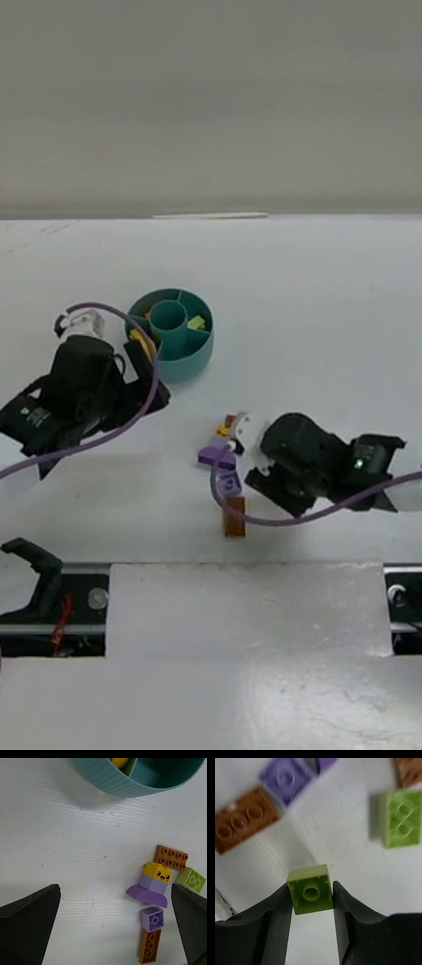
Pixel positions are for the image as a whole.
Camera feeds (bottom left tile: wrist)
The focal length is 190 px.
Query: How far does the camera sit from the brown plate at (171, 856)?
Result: That's 315 mm.
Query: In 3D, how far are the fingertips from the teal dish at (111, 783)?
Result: 109 mm, roughly.
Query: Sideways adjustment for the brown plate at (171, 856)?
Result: Around 91 mm to the right.
